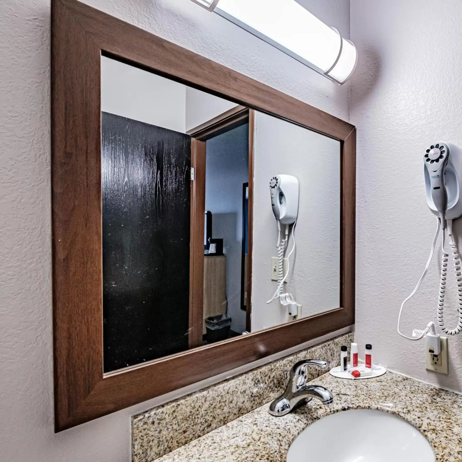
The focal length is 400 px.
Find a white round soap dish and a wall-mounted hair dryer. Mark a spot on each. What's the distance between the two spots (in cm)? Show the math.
White round soap dish: at (349, 375), depth ≈ 126.6 cm
Wall-mounted hair dryer: at (446, 211), depth ≈ 112.5 cm
Gap in the image plane ≈ 56.6 cm
Depth gap = 126.6 − 112.5 = 14.1 cm
Straight-line distance = √(gap in the image plane² + depth gap²) = √(56.6² + 14.1²) = 58.3 cm
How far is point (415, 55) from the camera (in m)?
1.26
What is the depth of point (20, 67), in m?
0.76
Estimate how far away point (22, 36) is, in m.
0.76
